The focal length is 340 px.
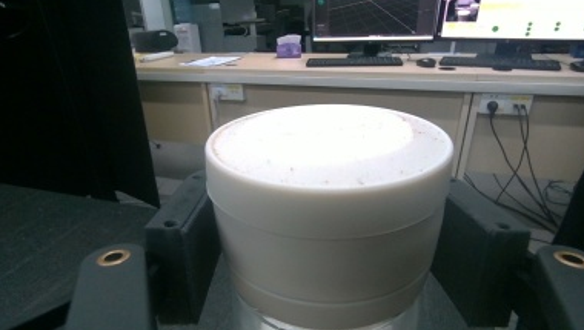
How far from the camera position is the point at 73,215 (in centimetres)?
29.1

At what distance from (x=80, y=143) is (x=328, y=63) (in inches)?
45.06

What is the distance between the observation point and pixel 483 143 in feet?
4.491

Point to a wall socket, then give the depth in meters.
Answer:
(500, 105), 1.273 meters

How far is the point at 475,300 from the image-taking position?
0.238ft

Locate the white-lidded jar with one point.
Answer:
[331,183]

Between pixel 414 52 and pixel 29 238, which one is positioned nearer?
pixel 29 238

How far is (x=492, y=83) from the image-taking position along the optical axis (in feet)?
4.077

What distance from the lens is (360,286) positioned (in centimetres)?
6.5

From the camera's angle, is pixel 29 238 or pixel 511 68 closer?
pixel 29 238

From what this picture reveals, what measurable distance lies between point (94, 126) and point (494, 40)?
182.2 centimetres

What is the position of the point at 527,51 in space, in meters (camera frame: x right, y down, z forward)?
(1.053, -0.508, 1.495)

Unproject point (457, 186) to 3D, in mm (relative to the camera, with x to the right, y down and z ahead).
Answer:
(43, 6, 86)

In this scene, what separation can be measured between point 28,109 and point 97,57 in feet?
1.227

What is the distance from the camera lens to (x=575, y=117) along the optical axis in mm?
1224

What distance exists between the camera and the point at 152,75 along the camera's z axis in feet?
5.654

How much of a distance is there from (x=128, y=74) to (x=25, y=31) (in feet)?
1.259

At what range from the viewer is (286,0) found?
4947mm

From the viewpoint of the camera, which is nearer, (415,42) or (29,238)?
(29,238)
